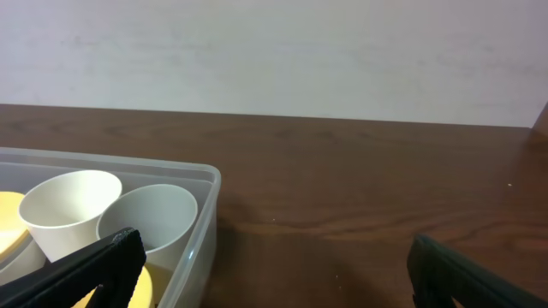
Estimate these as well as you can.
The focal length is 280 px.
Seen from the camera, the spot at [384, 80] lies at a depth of 562 mm.
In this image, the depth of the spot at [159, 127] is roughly 548 mm.
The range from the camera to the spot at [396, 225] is 339 mm.
